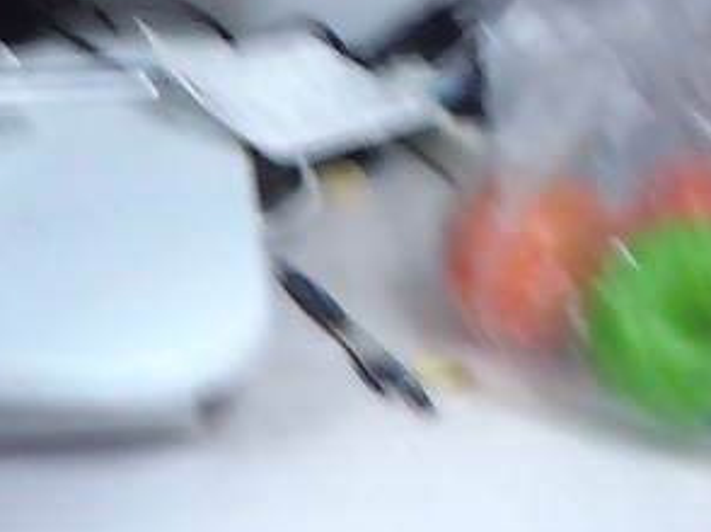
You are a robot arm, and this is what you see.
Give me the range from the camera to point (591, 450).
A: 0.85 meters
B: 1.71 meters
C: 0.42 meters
C: 0.42 meters
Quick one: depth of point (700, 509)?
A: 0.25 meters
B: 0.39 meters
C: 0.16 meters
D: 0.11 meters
B: 0.39 meters
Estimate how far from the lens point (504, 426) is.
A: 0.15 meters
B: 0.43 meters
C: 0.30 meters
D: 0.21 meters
B: 0.43 meters
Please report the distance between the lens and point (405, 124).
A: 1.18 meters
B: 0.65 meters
B: 0.65 meters
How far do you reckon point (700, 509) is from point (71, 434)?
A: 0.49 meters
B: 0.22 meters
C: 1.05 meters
B: 0.22 meters
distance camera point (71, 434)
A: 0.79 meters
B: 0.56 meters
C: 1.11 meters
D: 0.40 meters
D: 0.40 meters
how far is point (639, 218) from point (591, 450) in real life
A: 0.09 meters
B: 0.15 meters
A: 0.09 meters
